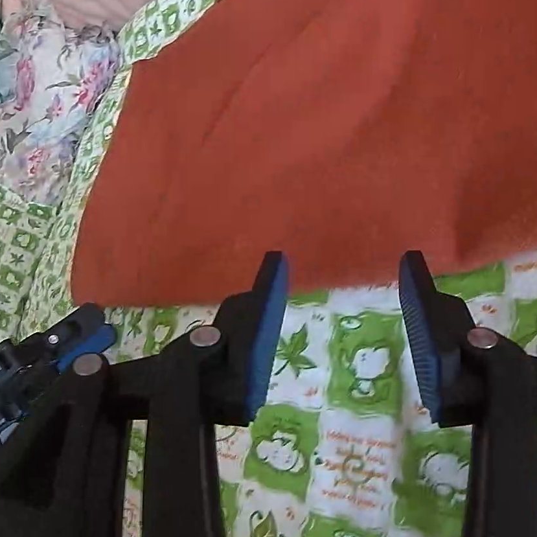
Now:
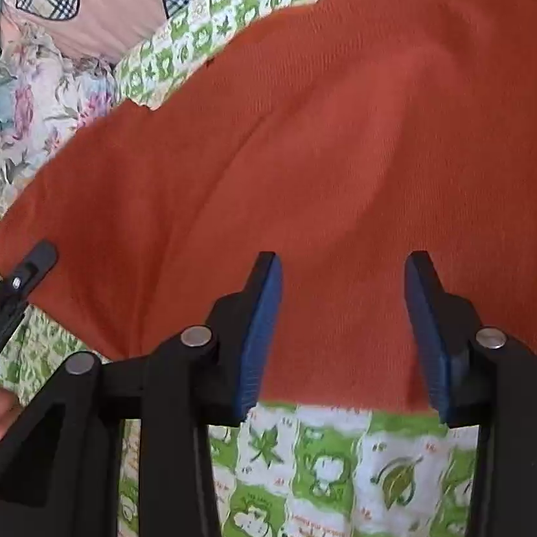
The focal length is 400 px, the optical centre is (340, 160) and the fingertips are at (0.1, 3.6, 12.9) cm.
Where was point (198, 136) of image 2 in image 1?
[205, 75]
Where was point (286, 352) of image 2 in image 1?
[310, 240]
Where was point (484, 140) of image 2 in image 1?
[496, 17]
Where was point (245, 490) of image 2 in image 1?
[270, 411]
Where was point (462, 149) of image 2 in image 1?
[475, 28]
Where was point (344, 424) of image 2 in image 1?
[384, 304]
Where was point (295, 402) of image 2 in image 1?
[325, 289]
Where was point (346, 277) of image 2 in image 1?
[367, 162]
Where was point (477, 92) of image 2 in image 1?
out of view
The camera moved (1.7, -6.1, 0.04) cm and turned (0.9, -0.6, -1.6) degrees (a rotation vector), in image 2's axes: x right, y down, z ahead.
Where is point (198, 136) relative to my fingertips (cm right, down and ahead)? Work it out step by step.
Same point in image 1: (205, 75)
Lens distortion: too large to triangulate
Depth ≈ 30.1 cm
Right of the camera ≈ -11.2 cm
Down from the camera ≈ -1.9 cm
From the fingertips = (right, down, depth) − fingertips = (-11.2, -1.9, 30.1) − (0.1, 3.6, 12.9) = (-11.3, -5.5, 17.2) cm
Between the fingers? no
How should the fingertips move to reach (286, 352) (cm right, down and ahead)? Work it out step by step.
Same point in image 1: (310, 240)
Lens distortion: too large to triangulate
Depth ≈ 18.8 cm
Right of the camera ≈ -2.8 cm
Down from the camera ≈ 9.9 cm
From the fingertips = (right, down, depth) − fingertips = (-2.8, 9.9, 18.8) − (0.1, 3.6, 12.9) = (-2.9, 6.3, 5.9) cm
Between the fingers? no
